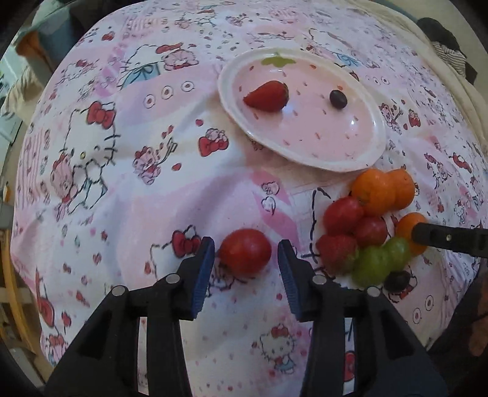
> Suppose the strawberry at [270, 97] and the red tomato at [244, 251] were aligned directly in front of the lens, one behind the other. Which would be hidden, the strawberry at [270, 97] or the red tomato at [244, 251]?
The strawberry
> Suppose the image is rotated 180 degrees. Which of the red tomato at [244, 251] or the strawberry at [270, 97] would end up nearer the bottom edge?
The strawberry
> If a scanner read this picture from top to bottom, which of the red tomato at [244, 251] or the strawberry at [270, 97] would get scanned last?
The red tomato
